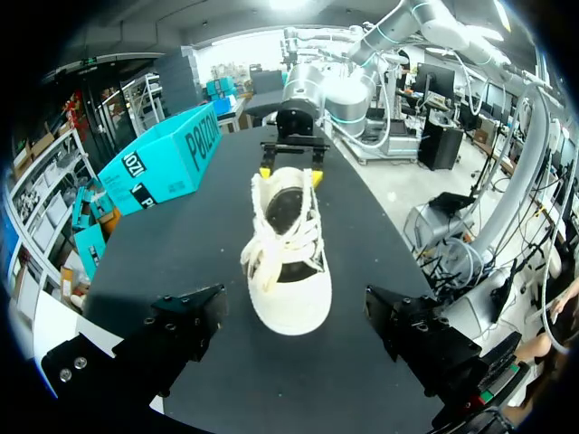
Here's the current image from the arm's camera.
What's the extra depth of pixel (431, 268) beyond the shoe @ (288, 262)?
Approximately 64.7 centimetres.
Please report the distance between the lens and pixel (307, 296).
Around 18.0 centimetres.
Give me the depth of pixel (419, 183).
Close to 159.0 centimetres.
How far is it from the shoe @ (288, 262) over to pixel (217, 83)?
Around 202.7 centimetres, point to point.
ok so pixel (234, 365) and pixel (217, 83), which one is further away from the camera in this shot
I think pixel (217, 83).
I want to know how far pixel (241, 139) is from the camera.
That's 61.8 centimetres.
